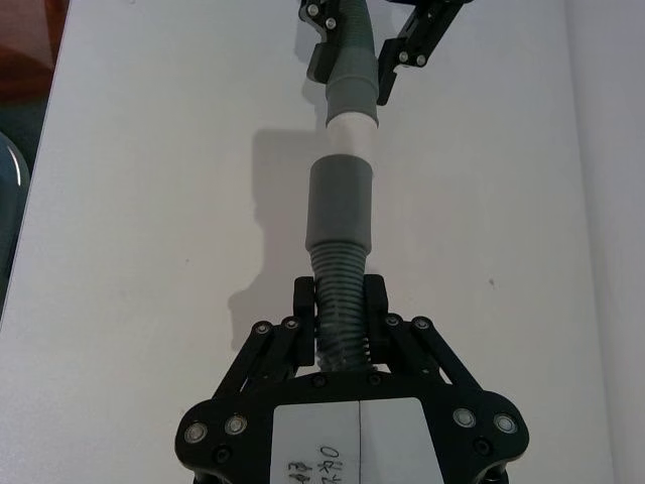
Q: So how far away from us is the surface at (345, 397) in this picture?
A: 11.0 cm, roughly.
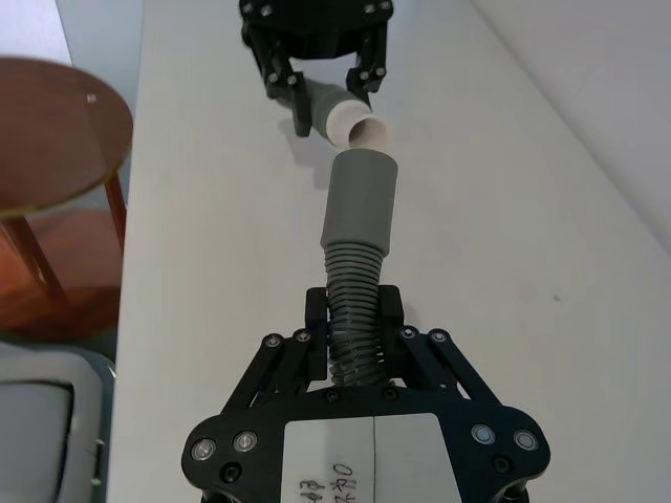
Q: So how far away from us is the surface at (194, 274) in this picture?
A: 28.2 cm, roughly.
